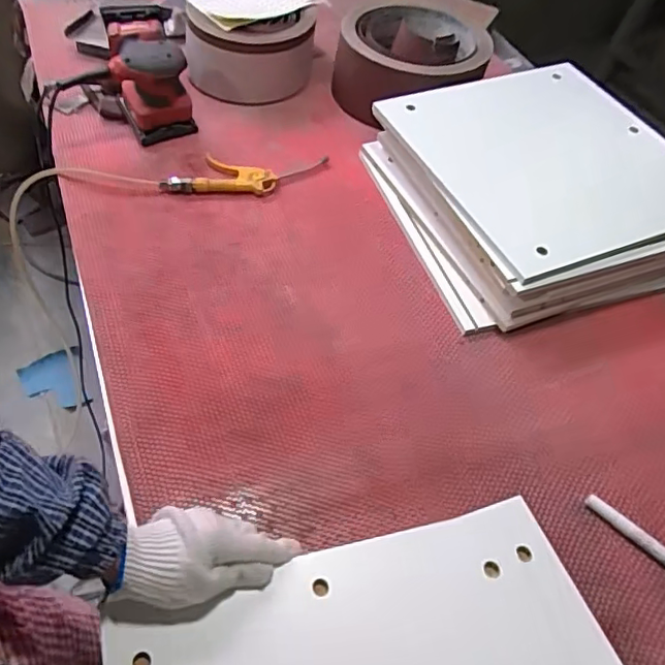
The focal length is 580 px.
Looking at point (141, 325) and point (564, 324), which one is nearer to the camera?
point (141, 325)

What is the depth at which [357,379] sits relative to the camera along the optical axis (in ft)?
2.319

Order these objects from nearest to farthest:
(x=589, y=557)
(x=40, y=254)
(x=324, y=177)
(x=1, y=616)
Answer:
(x=1, y=616) < (x=589, y=557) < (x=324, y=177) < (x=40, y=254)

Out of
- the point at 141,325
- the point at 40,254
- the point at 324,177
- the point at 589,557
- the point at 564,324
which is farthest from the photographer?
the point at 40,254

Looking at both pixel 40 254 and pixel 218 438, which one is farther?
pixel 40 254

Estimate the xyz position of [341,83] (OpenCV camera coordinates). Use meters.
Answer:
(0.012, -0.443, 1.019)

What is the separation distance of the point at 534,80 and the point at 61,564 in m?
1.006

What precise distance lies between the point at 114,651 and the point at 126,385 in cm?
29.1

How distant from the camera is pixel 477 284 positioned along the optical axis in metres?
0.789

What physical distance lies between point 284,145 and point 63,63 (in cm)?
48.4

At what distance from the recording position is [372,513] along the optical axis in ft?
2.059

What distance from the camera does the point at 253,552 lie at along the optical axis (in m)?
0.496

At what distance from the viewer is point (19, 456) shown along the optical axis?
40.1 centimetres

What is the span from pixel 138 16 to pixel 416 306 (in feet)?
2.326

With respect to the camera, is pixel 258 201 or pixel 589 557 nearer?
pixel 589 557

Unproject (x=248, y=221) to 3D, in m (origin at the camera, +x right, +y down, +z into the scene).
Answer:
(-0.127, -0.165, 0.842)

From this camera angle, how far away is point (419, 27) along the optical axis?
1.046 meters

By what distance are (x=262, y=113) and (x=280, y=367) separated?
21.62 inches

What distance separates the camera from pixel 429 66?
96.3 cm

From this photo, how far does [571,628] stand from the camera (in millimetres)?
561

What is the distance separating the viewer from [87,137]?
908mm

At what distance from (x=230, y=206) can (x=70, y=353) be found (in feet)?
2.732

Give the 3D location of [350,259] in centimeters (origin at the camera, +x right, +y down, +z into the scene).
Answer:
(2.3, -10.7, 84.1)
